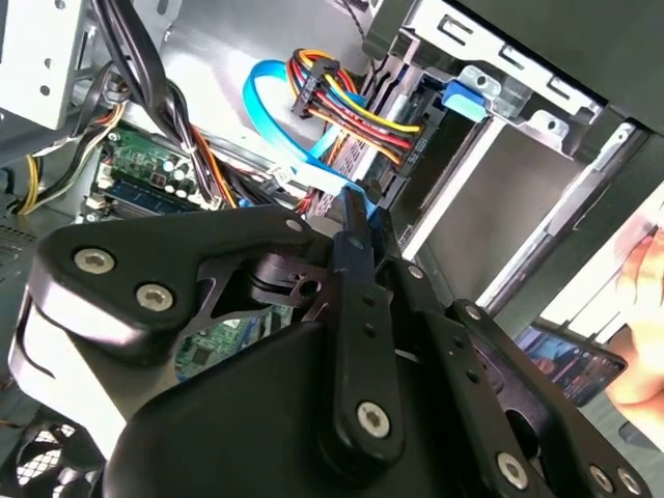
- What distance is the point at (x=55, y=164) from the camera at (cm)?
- Around 31.4cm
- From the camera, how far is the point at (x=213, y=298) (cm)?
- Around 9.6cm
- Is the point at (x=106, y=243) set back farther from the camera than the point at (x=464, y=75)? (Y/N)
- N
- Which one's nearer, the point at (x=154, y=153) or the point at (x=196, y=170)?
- The point at (x=196, y=170)
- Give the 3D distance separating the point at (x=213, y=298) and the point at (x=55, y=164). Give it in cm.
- Around 29.6cm
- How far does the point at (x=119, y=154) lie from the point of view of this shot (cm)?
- Around 30.7cm
